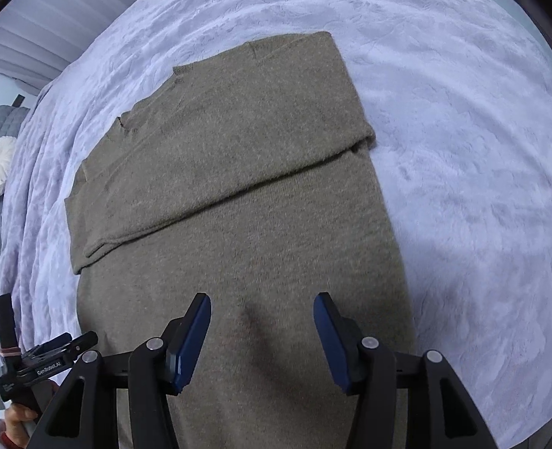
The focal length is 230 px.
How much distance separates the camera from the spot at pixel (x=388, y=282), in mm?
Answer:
126 millimeters
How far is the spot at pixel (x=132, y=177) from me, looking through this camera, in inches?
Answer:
9.0 inches
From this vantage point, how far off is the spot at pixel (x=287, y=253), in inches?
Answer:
5.9 inches
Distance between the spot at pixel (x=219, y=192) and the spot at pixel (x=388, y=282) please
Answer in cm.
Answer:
13.4 centimeters
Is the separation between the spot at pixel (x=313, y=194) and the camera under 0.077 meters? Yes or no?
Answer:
No
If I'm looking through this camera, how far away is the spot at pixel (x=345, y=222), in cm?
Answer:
14.4 centimeters
